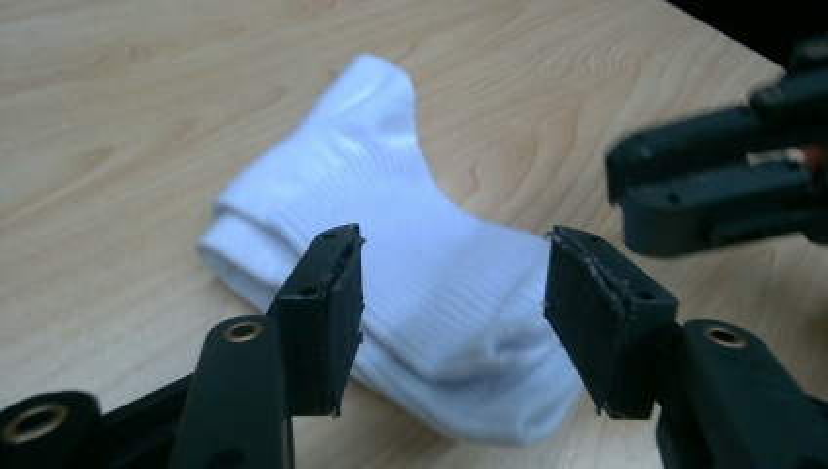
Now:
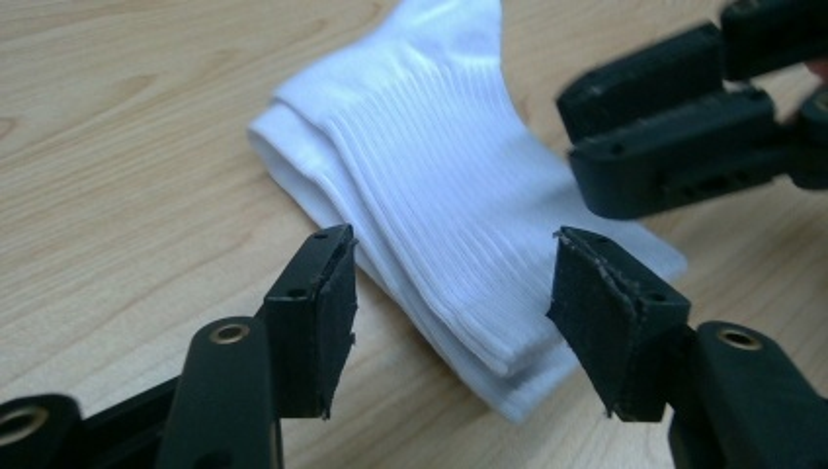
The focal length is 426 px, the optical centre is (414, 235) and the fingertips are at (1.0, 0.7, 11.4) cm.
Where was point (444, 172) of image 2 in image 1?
[392, 251]
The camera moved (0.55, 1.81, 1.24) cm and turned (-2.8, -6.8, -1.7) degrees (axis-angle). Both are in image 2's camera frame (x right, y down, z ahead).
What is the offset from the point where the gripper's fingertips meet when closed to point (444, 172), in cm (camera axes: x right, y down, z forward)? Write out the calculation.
Match in image 1: (392, 251)
Lens distortion: small
With the camera's turn undone = (392, 251) rotated by (2.8, 6.8, 1.7) degrees = (442, 230)
Shift in y = 230 - 172 = 58 px
Pixels from centre = 230 - 235 = -5 px
Depth = (focal length * move down - pixels from centre * move ahead) / shift = (426 * 1.81 - (-5) * 1.24) / 58 = (771.06 - (-6.2)) / 58 = 777.26 / 58 = 13.4 cm
Right of the camera = (x - centre x) * depth / focal length = (444 - 414) * 13.4 / 426 = 0.9 cm
Down from the camera = (y - centre y) * depth / focal length = (172 - 235) * 13.4 / 426 = -2.0 cm
Offset = (right, down, depth) - fingertips = (0.9, -2.0, 13.4) - (1.0, 0.7, 11.4) = (-0.1, -2.7, 2.0) cm
Between the fingers? no
